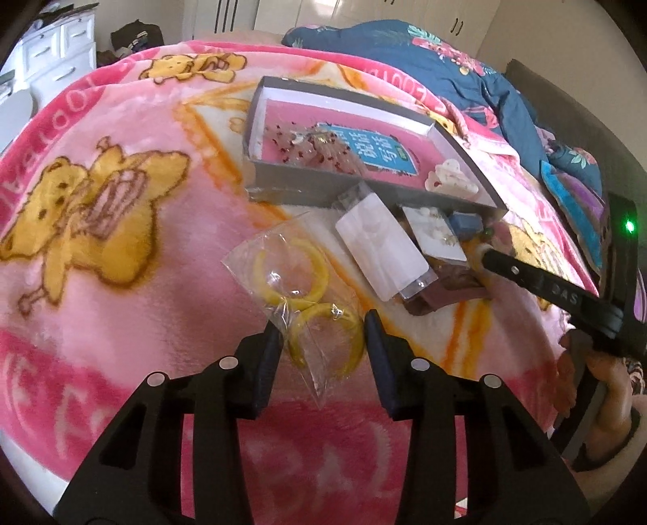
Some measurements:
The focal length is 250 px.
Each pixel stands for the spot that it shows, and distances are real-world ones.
> How much distance lies between the spot at pixel <308, 187> and the spot at pixel <460, 322>, point to point?
15.7 cm
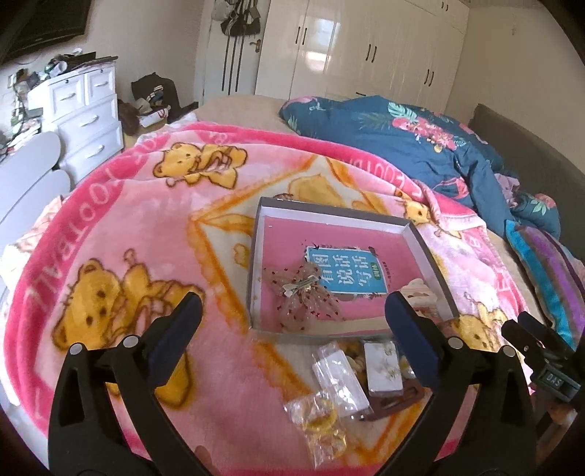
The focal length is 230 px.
> How much distance lies between the spot at pixel <420, 72> and the spot at pixel <306, 177>, point to point?
265.0 cm
